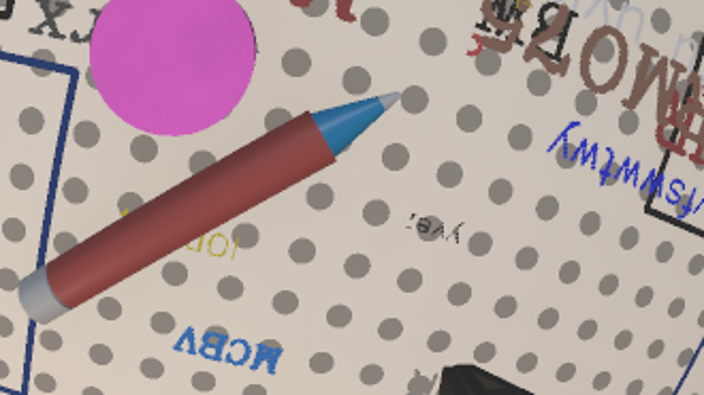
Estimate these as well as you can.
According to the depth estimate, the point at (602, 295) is 24 cm from the camera.
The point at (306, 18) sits 20 cm from the camera.
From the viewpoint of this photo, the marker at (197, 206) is 19 cm away.
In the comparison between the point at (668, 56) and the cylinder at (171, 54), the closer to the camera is the cylinder at (171, 54).
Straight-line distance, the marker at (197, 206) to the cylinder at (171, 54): 5 cm.
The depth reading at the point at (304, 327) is 22 cm.
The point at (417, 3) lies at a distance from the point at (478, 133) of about 5 cm.
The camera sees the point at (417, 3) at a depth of 20 cm.
